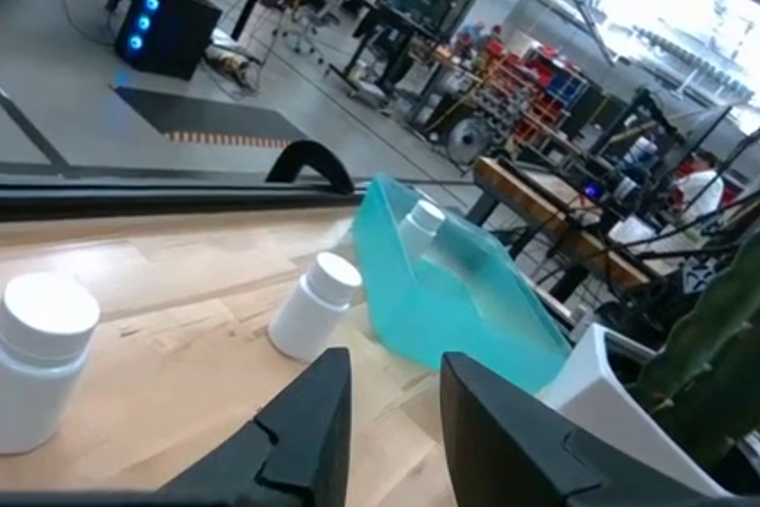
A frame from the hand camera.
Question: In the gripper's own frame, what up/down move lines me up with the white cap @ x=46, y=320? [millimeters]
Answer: 33 mm down

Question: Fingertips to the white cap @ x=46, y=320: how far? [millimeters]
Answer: 166 mm

